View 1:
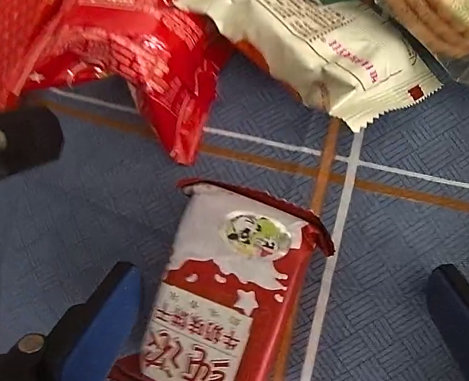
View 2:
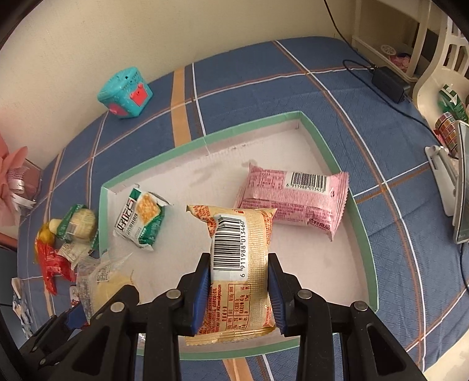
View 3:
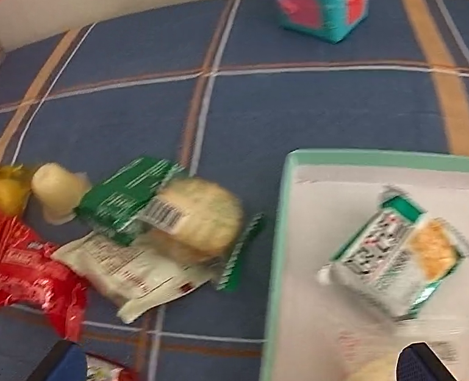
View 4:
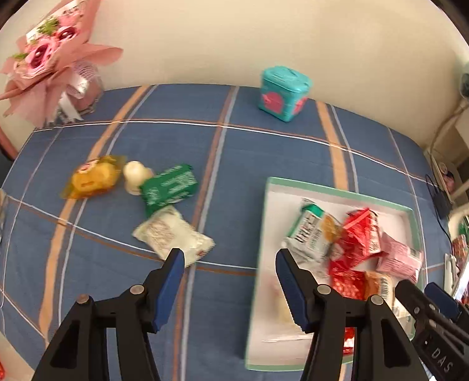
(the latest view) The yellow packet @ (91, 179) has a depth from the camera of 9 inches.
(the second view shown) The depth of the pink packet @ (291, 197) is 6 inches.
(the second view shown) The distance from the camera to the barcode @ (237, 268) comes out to 4 inches.
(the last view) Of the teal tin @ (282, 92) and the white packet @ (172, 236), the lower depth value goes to the white packet.
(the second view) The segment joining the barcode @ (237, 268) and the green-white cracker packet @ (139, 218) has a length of 6 inches.
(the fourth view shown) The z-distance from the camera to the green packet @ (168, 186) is 9 inches.
